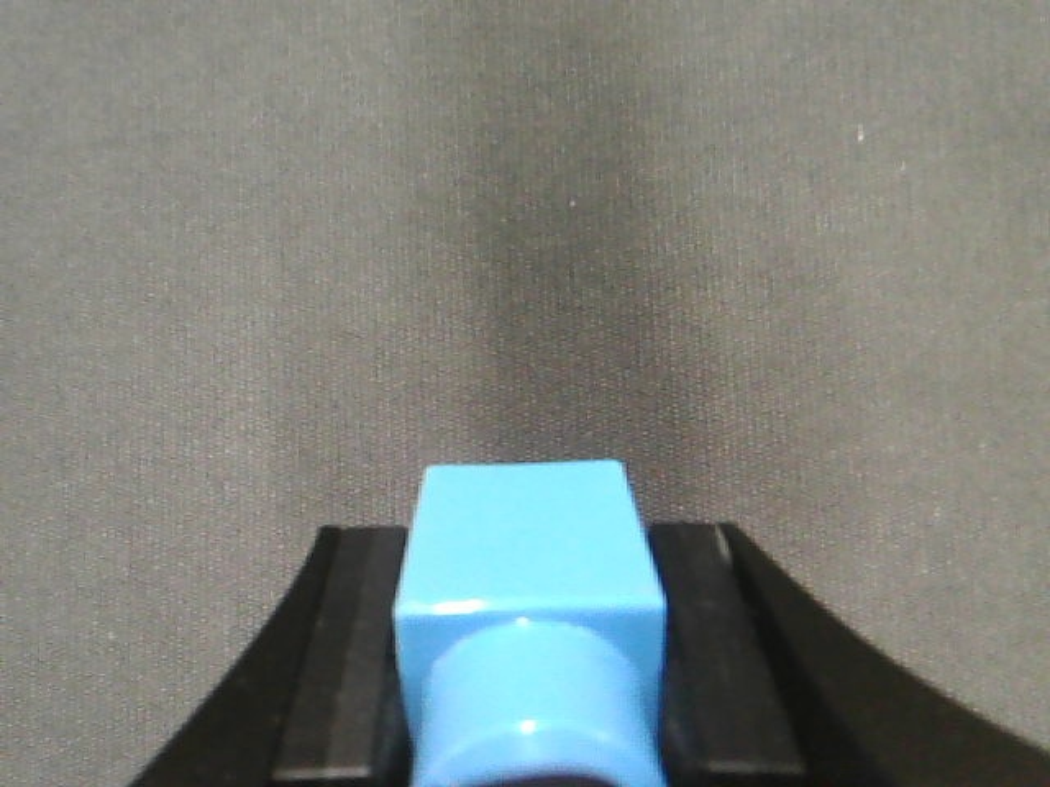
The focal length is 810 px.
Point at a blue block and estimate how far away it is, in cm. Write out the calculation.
Pixel: (530, 607)
Edges: (396, 623), (663, 623)
Apparent span = 663 - 396 = 267 px
True span ~ 2.6 cm
Distance from the camera = focal length * true span / apparent span = 810 * 2.6 / 267 = 7.9 cm
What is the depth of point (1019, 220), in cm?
24.4
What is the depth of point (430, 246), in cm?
24.7
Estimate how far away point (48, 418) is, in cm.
24.7
